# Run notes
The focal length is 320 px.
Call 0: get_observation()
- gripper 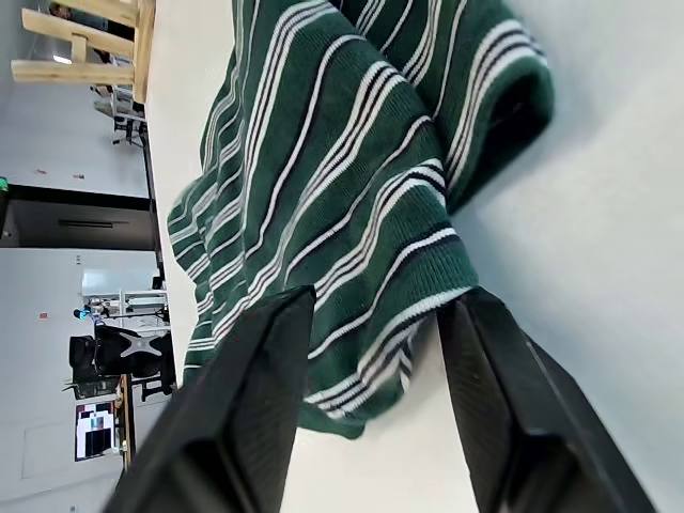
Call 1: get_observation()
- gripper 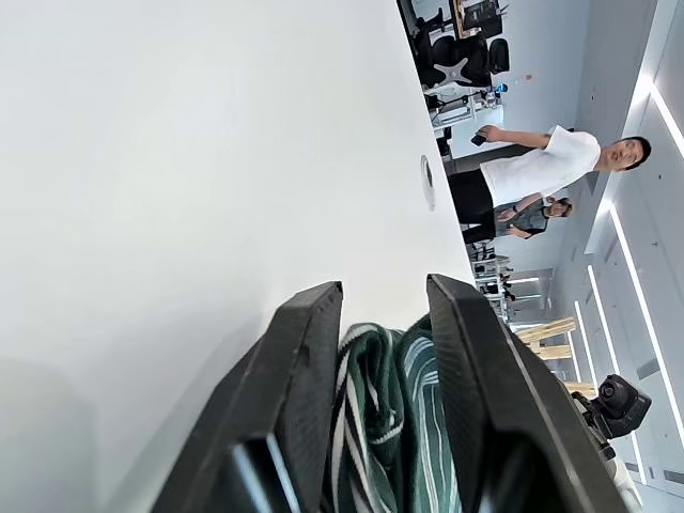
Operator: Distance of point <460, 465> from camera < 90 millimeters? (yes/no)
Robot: yes
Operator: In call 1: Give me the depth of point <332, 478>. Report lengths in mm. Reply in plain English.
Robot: Point <332, 478> appears at a camera distance of 89 millimeters.
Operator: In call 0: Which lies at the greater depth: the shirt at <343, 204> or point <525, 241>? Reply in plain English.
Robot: Looking at the shirt at <343, 204> and point <525, 241>, the one further back is the shirt at <343, 204>.
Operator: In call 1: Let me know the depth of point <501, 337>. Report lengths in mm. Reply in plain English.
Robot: From where the picture was taken, point <501, 337> is about 64 millimeters away.
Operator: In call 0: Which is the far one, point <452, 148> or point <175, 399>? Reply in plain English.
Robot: Comparing point <452, 148> with point <175, 399>, the object at greater depth is point <452, 148>.
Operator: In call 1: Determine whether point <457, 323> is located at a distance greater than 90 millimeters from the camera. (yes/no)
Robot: no
